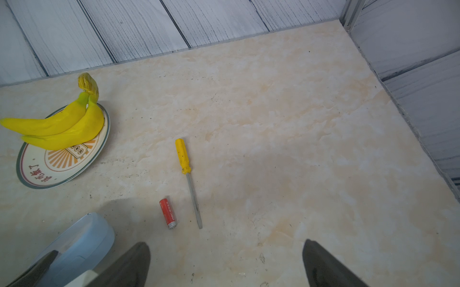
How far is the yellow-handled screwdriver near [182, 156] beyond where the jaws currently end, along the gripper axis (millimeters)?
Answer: 198 mm
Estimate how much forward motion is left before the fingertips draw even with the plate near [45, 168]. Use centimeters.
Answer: 21.4 cm
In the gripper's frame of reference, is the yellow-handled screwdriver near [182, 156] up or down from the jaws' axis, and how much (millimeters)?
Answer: 50 mm down
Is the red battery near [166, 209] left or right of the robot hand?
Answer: Left
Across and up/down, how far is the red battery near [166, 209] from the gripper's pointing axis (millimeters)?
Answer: 100 mm left; 108 mm down
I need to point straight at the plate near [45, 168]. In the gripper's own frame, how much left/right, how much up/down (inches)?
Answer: 14.7 in left; 3.4 in down
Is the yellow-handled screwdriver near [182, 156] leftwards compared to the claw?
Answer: Yes
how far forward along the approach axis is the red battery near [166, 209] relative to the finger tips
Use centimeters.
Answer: 13.2 cm
